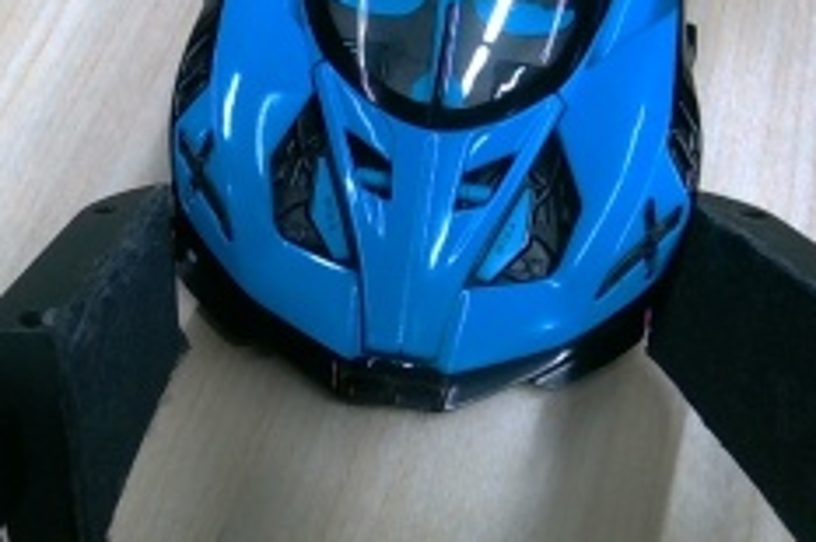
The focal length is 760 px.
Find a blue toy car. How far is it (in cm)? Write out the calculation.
Location: (436, 124)
Opposite edges: (176, 87), (691, 87)
Size in pixels = 691 - 176 = 515 px
Real size ~ 5.8 cm
Distance = focal length * real size / size in pixels = 760 * 5.8 / 515 = 8.6 cm
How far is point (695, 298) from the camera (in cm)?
8.4
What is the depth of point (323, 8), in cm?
8.5
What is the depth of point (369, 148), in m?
0.082
